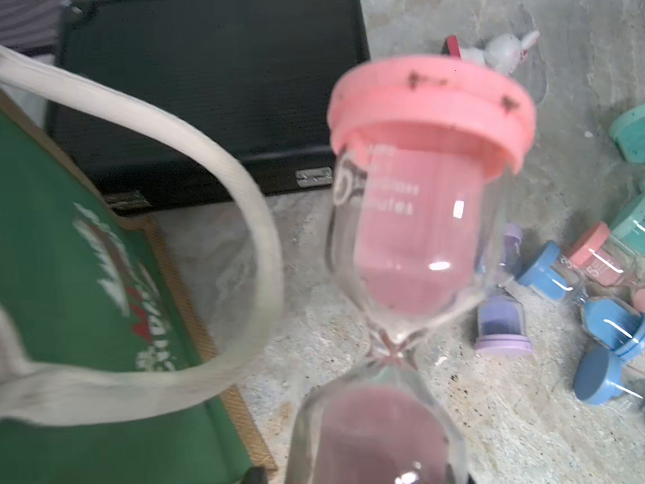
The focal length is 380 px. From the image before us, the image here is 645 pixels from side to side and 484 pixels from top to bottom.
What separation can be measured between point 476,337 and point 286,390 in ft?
0.561

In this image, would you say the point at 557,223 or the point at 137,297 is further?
the point at 557,223

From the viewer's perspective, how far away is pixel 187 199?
1.218ft

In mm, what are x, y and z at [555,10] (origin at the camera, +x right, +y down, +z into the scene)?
(278, -256, 443)

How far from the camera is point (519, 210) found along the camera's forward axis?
14.07 inches

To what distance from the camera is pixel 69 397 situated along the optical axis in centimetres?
10.7

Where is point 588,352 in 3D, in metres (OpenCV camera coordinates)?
(0.224, 0.087, 0.295)

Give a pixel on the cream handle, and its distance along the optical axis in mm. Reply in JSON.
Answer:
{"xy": [256, 227], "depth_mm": 195}

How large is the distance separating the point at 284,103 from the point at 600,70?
354mm

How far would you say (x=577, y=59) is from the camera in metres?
0.415

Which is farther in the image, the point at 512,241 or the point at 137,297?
the point at 512,241

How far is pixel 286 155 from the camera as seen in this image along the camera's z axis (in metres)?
0.330

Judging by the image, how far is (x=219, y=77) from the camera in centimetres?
36.2

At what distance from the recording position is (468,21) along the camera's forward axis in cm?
44.7

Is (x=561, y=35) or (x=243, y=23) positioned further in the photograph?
(x=561, y=35)

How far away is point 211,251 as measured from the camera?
1.208ft

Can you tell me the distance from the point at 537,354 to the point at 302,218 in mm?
244

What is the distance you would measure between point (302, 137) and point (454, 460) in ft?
0.955
